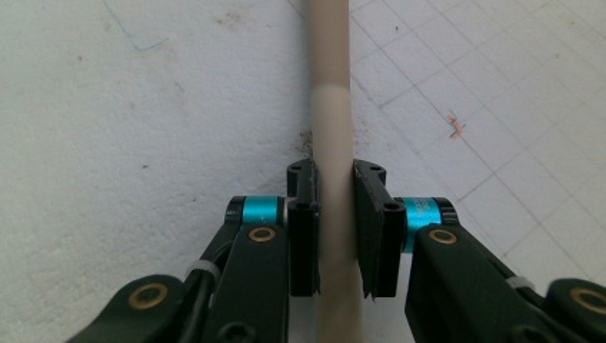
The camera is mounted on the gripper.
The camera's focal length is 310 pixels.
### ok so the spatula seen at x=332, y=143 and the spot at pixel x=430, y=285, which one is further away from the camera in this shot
I'd go with the spatula seen at x=332, y=143.

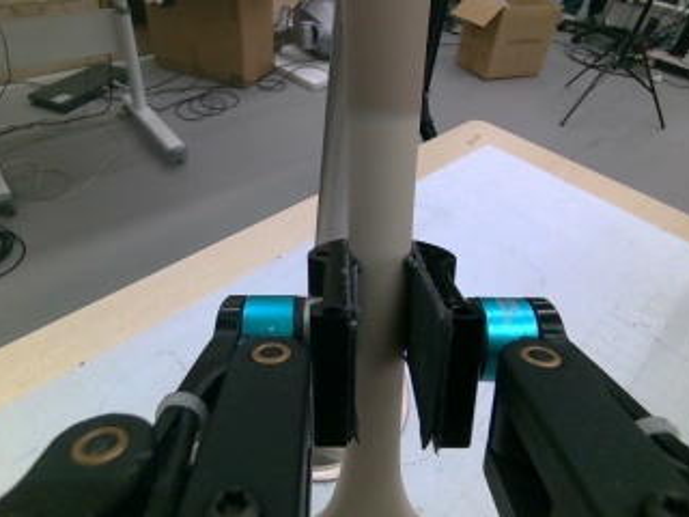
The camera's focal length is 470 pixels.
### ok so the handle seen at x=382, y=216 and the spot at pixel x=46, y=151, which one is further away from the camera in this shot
I'd go with the spot at pixel x=46, y=151.

